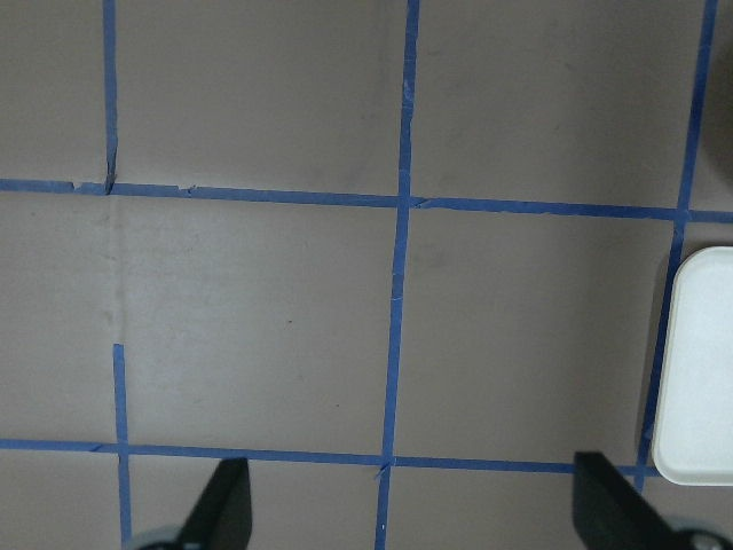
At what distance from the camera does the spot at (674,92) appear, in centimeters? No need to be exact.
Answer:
About 44 centimeters.
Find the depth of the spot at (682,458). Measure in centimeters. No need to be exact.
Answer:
About 50 centimeters.
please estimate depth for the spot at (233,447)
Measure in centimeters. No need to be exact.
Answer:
About 50 centimeters.
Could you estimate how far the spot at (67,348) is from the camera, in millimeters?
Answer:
About 479 millimeters.
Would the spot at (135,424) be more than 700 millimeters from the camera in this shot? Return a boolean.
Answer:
False
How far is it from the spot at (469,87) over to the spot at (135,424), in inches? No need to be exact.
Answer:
About 17 inches.
